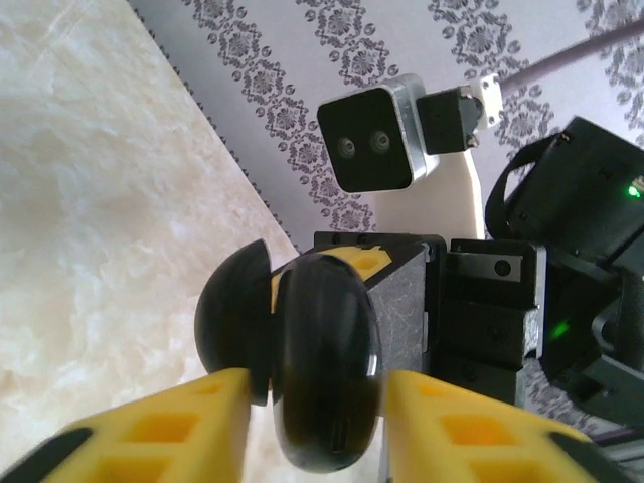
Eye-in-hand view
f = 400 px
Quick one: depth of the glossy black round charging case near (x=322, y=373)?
Around 79 millimeters
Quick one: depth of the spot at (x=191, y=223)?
Around 403 millimeters
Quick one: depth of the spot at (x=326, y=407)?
Around 80 millimeters
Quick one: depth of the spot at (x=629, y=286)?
Around 188 millimeters
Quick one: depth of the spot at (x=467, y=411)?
Around 70 millimeters
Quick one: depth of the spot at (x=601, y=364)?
Around 188 millimeters
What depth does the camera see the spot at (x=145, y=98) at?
Around 434 millimeters
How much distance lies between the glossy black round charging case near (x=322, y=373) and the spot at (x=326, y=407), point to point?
Around 7 millimeters
